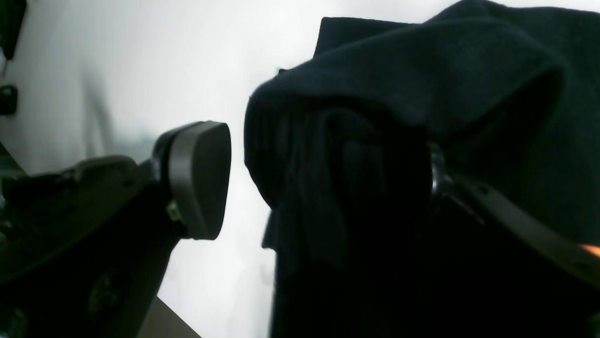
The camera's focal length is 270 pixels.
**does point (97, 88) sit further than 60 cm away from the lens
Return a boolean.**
False

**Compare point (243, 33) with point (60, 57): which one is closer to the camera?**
point (243, 33)

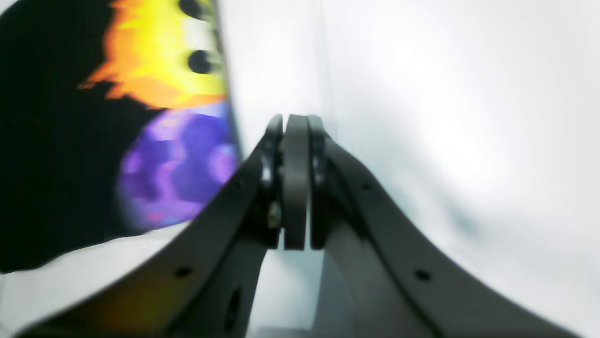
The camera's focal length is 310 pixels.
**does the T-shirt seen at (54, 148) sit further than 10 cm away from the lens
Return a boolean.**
True

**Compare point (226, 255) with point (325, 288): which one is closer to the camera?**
point (226, 255)

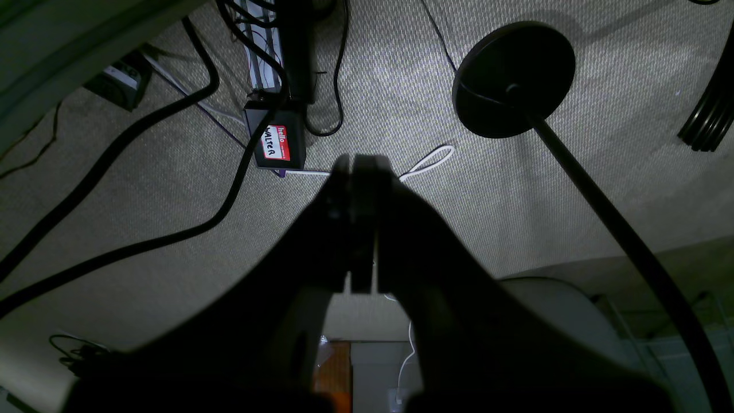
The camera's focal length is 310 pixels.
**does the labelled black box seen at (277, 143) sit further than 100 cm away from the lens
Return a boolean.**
False

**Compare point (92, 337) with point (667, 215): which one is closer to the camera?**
point (667, 215)

